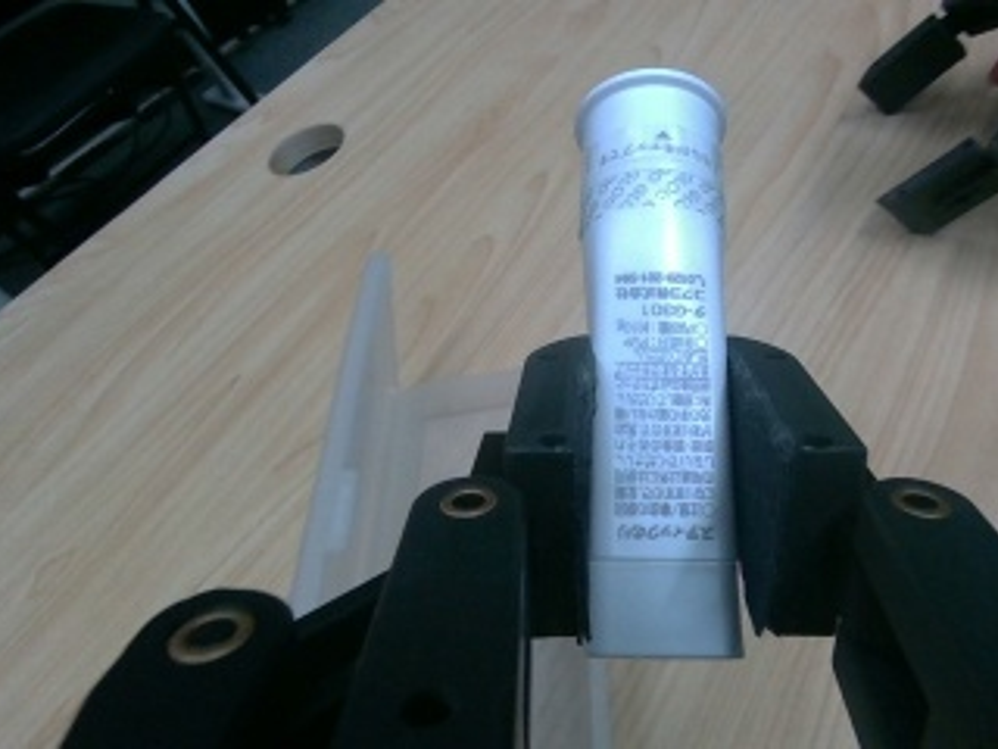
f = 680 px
- Camera-to-small white tube at (662, 597) range, in cm? Answer in JSON.
- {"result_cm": 8.9}
- Let me know whether the small white tube at (662, 597) exceeds 3cm in width. Answer in JSON.
- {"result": false}
